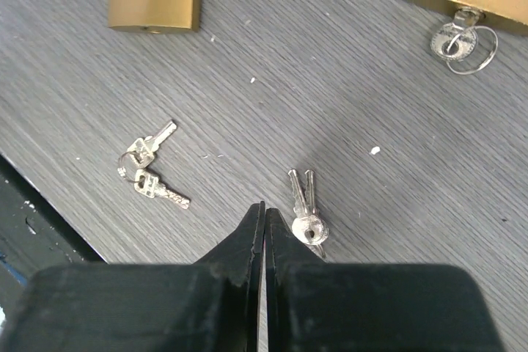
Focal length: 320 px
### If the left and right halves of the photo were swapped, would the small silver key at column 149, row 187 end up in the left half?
no

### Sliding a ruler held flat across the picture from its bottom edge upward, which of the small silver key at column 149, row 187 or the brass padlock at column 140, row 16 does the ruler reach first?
the small silver key

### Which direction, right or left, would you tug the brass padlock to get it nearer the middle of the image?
right

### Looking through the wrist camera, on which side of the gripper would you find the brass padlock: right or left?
left

